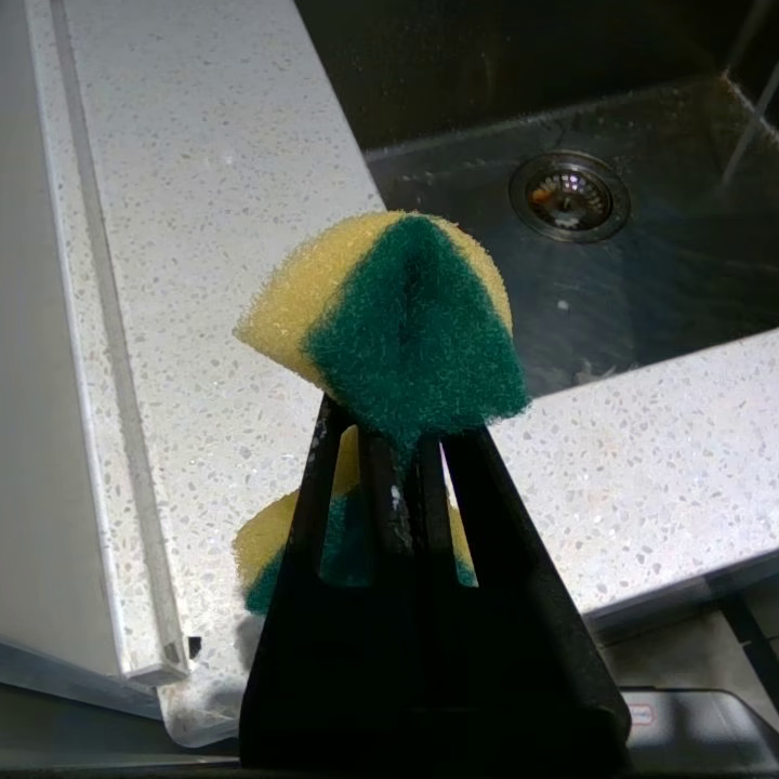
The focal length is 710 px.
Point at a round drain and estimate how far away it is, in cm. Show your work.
Position in the image: (571, 207)
Edge pixels: (511, 196), (626, 196)
Apparent span = 626 - 511 = 115 px
Physical span ≈ 11.6 cm
Depth = focal length × physical span / apparent span = 710 × 11.6 / 115 = 71.6 cm
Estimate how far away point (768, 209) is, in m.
0.69
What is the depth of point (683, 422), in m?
0.33
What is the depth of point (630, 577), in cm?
29.4
